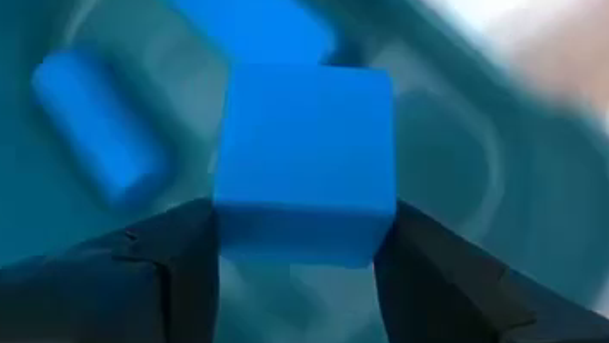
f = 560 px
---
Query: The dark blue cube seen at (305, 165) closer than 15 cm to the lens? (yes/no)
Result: yes
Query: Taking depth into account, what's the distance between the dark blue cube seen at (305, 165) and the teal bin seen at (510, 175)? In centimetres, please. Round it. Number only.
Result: 11
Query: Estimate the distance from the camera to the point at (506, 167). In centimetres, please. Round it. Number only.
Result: 19
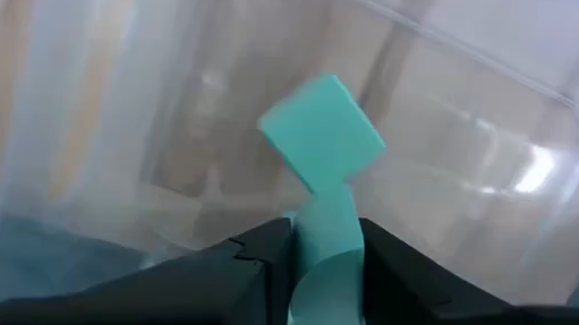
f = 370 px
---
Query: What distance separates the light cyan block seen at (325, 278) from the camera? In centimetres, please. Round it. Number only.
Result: 9
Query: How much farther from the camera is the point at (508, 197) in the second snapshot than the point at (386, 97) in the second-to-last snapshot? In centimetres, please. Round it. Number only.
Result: 7
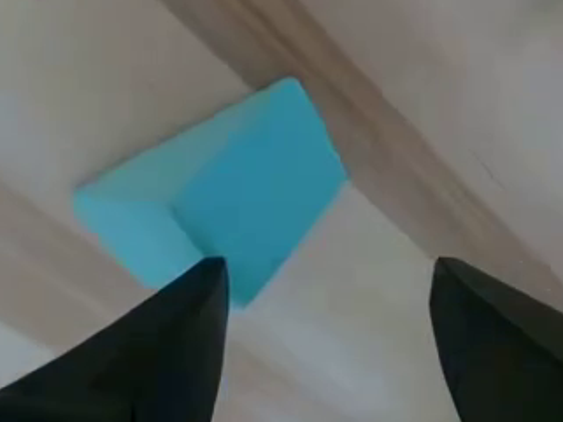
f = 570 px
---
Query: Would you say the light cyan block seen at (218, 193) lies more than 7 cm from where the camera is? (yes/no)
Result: yes
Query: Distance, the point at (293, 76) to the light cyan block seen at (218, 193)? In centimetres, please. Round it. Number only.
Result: 3
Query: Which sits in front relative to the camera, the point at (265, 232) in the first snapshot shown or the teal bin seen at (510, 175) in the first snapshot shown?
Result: point at (265, 232) in the first snapshot shown
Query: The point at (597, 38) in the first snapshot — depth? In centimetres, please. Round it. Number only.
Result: 18
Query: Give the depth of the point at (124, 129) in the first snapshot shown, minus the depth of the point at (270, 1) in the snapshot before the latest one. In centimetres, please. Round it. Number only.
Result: 7
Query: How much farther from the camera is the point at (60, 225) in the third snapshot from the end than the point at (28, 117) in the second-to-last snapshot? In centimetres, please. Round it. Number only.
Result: 6
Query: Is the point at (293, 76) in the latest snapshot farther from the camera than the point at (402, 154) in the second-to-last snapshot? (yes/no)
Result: no
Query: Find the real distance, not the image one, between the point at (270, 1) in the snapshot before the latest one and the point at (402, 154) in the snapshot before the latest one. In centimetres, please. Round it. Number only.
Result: 9
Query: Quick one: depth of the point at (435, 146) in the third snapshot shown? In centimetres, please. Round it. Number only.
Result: 12
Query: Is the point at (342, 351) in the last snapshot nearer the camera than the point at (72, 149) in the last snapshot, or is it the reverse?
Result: point at (72, 149) in the last snapshot
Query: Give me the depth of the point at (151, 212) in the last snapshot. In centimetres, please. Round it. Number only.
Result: 11
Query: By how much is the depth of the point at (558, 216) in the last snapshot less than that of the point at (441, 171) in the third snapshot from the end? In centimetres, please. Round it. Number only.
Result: 7
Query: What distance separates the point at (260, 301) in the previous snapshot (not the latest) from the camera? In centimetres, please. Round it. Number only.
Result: 6
